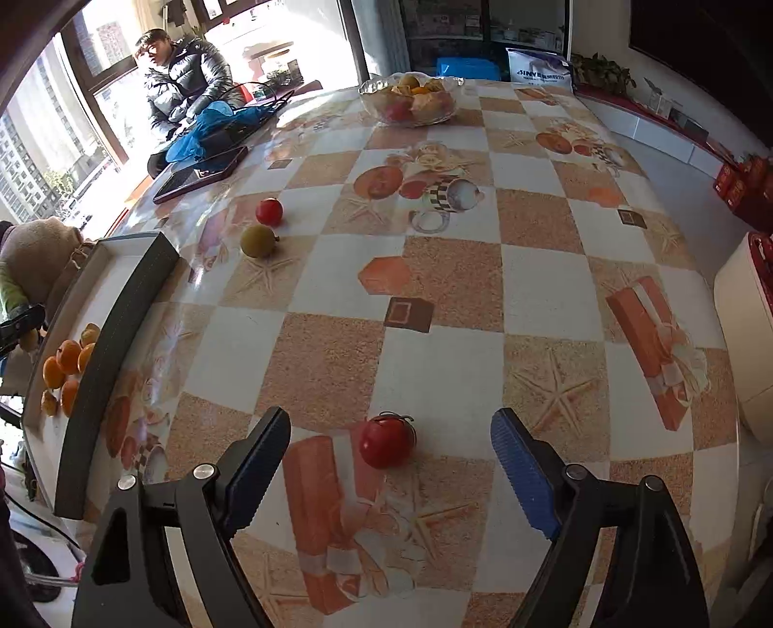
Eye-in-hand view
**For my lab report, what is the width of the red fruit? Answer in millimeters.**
23

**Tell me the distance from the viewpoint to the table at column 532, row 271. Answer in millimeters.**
166

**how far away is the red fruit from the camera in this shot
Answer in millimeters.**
114

